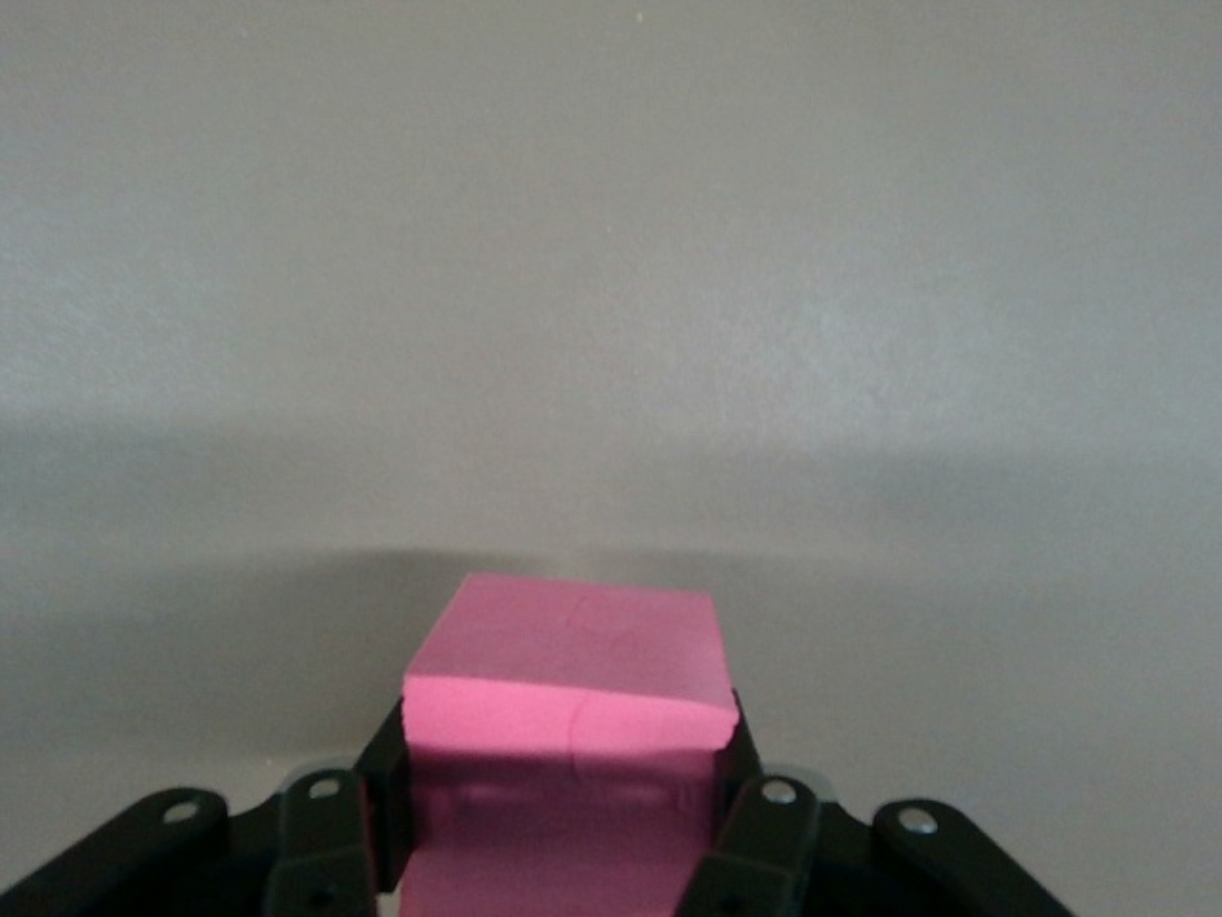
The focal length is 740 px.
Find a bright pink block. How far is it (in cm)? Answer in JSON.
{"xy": [569, 711], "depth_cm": 13.0}
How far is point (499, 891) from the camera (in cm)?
13.5
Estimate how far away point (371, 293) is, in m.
0.255
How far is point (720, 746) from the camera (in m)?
0.131
